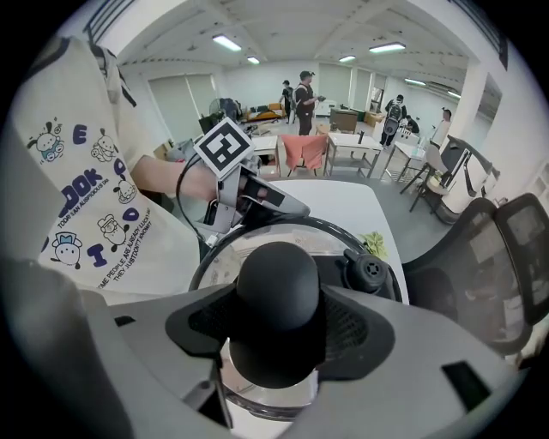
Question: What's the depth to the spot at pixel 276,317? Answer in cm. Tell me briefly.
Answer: About 6.8 cm from the camera.

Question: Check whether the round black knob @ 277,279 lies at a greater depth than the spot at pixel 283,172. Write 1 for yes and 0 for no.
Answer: 0

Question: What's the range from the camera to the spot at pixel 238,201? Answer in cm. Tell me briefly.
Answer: Roughly 20.2 cm from the viewpoint.

